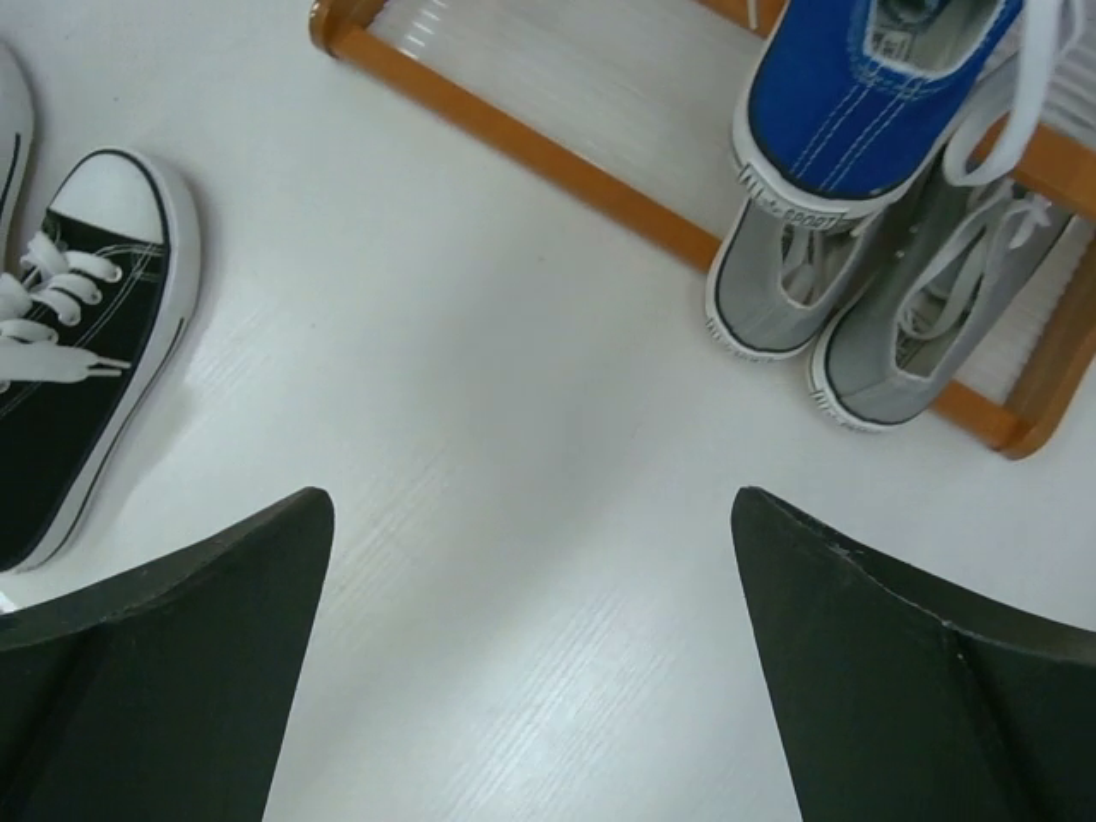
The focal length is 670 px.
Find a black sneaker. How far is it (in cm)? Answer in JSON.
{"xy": [93, 321], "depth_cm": 36.7}
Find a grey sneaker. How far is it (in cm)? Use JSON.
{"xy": [971, 249], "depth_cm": 32.5}
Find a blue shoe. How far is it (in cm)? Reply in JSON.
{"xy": [862, 84], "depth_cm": 18.5}
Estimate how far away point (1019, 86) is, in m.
0.203
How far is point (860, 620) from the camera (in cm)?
9.2
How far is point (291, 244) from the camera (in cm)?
41.4
